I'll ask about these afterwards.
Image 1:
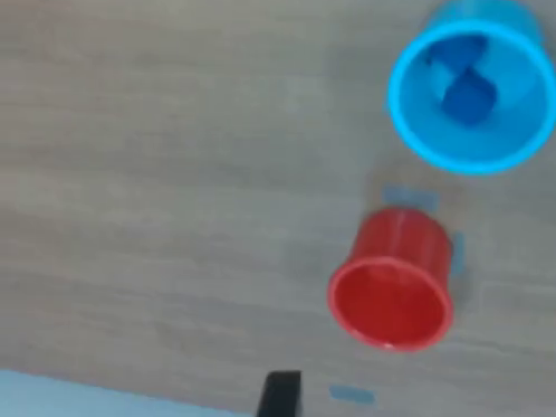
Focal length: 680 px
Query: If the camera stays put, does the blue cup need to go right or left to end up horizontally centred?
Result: Left.
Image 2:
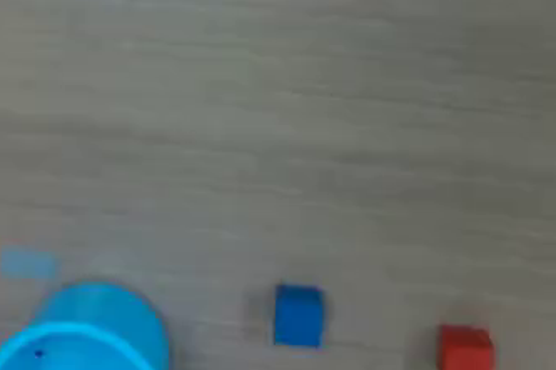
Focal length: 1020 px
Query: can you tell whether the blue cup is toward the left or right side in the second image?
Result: Left.
